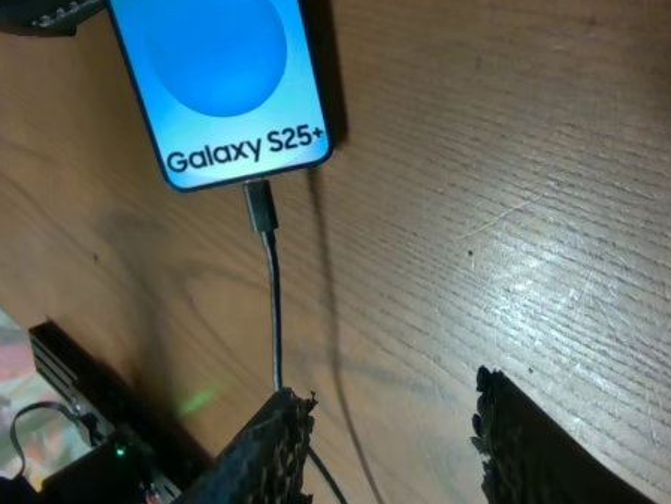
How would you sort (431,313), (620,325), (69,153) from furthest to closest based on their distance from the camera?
1. (69,153)
2. (431,313)
3. (620,325)

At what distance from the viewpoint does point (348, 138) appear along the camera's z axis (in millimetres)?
214

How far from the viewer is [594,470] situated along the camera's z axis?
0.198ft

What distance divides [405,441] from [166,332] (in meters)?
0.214

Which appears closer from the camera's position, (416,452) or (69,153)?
(416,452)

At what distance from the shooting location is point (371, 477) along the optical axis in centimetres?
27.9

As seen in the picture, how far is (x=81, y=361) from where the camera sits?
503mm

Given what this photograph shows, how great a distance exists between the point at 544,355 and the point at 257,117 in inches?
5.92

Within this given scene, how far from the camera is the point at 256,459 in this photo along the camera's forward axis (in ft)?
0.243

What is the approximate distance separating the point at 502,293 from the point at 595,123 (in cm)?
7.3

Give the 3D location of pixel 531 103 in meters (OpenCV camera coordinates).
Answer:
(0.067, -0.051, 0.160)

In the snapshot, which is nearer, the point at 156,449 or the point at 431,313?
the point at 431,313

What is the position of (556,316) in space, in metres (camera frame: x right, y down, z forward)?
(0.084, 0.024, 0.177)

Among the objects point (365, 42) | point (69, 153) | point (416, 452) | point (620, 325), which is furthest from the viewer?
point (69, 153)

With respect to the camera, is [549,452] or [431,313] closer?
[549,452]

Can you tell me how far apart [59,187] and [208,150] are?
277 millimetres

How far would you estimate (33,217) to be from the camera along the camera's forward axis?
0.481m

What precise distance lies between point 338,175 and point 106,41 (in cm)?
19.3

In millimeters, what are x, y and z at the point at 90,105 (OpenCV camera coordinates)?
(-169, -102, 348)

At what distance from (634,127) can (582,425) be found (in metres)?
0.115

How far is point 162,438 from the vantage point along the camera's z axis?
43.2 centimetres

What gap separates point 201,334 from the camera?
1.147 feet

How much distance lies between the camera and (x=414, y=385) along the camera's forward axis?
0.234 meters
